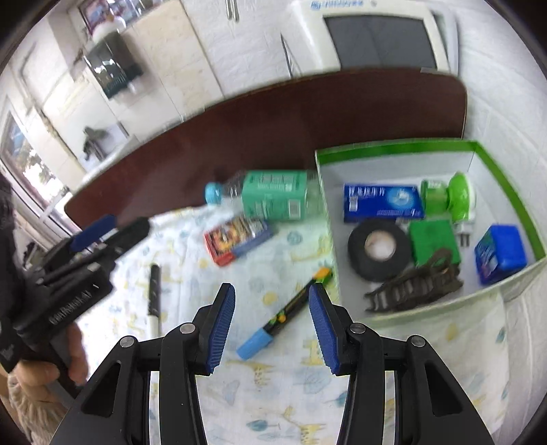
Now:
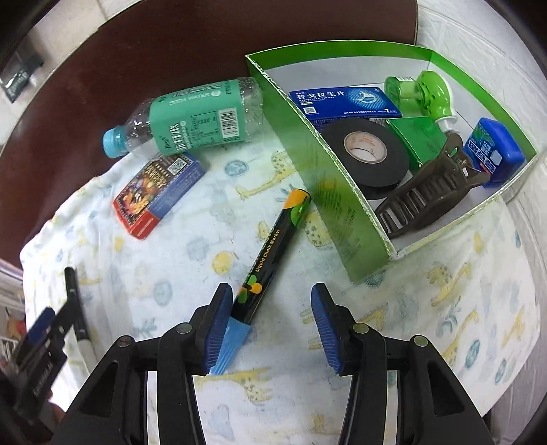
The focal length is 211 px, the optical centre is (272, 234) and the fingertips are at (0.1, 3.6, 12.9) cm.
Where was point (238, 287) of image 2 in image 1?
[273, 315]
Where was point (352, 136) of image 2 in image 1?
[374, 235]
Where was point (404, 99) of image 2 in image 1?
[431, 202]
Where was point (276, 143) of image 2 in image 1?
[325, 226]
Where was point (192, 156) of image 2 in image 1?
[267, 223]
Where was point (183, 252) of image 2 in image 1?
[246, 285]
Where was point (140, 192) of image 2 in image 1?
[227, 235]
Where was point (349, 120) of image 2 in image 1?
[375, 221]
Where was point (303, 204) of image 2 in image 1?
[326, 277]
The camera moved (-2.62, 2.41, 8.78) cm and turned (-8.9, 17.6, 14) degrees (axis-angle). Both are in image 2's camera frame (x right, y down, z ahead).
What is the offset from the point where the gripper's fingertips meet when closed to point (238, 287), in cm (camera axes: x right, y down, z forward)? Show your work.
In image 1: (273, 315)
Lens distortion: too large to triangulate
Depth ≈ 13.6 cm
Right of the camera = (x - centre x) * depth / focal length = (238 - 272) * 13.6 / 211 = -2.2 cm
Down from the camera = (y - centre y) * depth / focal length = (287 - 234) * 13.6 / 211 = 3.4 cm
Offset = (right, down, depth) - fingertips = (-2.2, 3.4, 13.6) - (0.1, 3.6, 12.9) = (-2.3, -0.2, 0.7) cm
If I closed now, would that point be between the fingertips? maybe
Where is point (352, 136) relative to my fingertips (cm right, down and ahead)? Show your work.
In image 1: (374, 235)
Lens distortion: significant, but it mostly cancels in the depth
Corrected for the turn = (374, 235) rotated by (8.9, -17.6, -14) degrees = (298, 188)
Shift in x = 298 - 352 = -54 px
Pixels from centre = 298 - 272 = 26 px
Depth = (focal length * move right - pixels from centre * move ahead) / shift = (211 * (-2.62) - 26 * 8.78) / (-54) = (-552.82 - 228.28) / (-54) = -781.1 / (-54) = 14.5 cm
Right of the camera ≈ 6.4 cm
Down from the camera ≈ -7.7 cm
Offset = (right, down, depth) - fingertips = (6.4, -7.7, 14.5) - (0.1, 3.6, 12.9) = (6.3, -11.3, 1.6) cm
If I closed now, would that point be between the fingertips? no
